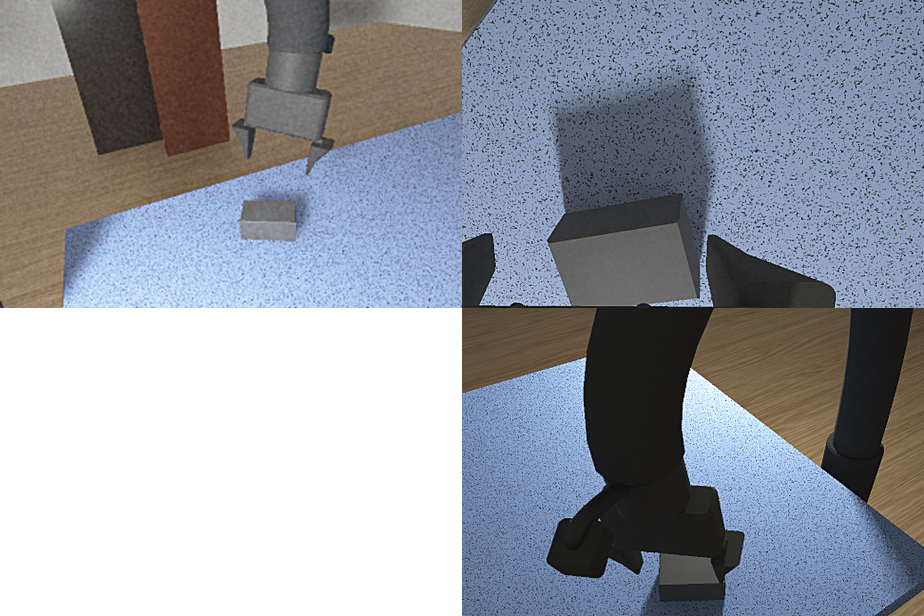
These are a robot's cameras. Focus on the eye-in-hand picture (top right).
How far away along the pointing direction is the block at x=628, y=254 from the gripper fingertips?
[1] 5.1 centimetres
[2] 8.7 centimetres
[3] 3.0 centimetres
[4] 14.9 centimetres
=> [1]
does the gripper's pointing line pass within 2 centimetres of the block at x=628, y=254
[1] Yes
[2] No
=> [2]
